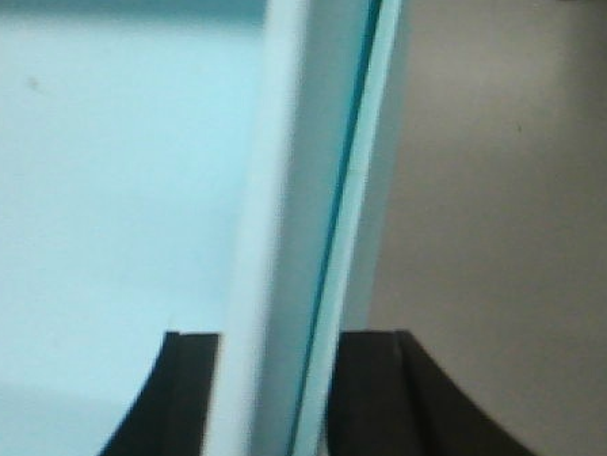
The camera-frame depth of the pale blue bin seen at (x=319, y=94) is 11.1 cm.
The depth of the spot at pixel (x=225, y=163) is 20.0 cm.
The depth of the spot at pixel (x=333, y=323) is 11.7 cm.
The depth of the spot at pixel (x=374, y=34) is 14.5 cm.
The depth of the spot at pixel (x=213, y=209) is 19.8 cm.
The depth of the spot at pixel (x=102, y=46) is 21.3 cm.
